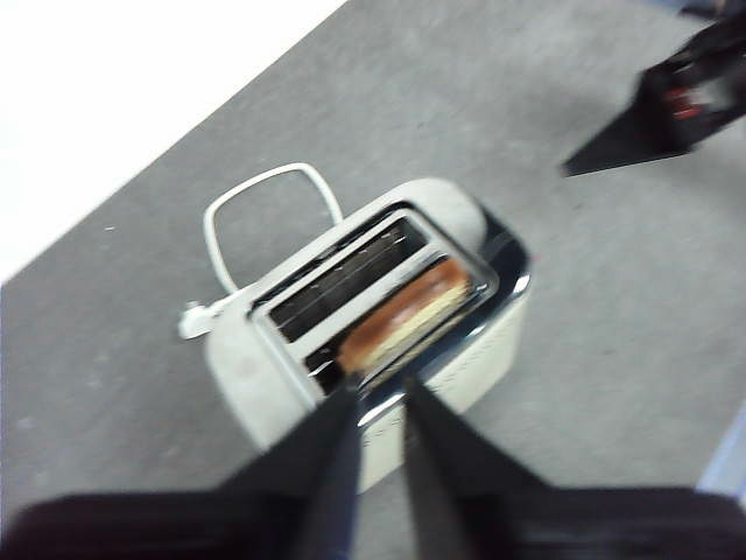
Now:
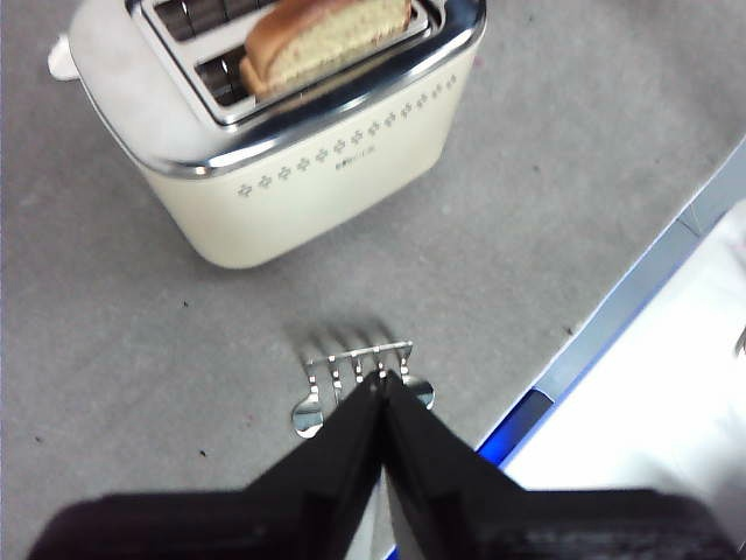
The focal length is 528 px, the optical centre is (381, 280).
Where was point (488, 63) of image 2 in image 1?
[545, 257]
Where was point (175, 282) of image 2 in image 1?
hidden
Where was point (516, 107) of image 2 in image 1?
[578, 295]
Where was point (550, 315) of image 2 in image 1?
hidden
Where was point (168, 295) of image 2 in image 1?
hidden
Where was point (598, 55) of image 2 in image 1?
[646, 231]
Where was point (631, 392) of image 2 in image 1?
out of view
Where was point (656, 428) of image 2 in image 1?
out of view
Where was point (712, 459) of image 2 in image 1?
out of view
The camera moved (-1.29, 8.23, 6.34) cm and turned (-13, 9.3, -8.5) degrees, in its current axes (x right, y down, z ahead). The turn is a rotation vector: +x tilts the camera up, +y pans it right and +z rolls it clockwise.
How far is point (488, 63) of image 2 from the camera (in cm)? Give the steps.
In image 1: (545, 257)
Lens distortion: small
Without the rotation = (545, 257) rotated by (13, -9.3, 8.5) degrees = (469, 156)
Shift in y = 156 - 63 = 93 px
Pixels from centre = 156 - 280 = -124 px
Depth = (focal length × move down - pixels from centre × move ahead) / shift = (528 × 8.23 - (-124) × 6.34) / 93 = (4345.44 - (-786.16)) / 93 = 5131.6 / 93 = 55.2 cm
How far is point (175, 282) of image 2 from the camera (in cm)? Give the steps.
In image 1: hidden, so can't triangulate
Estimated depth ≈ 45.5 cm
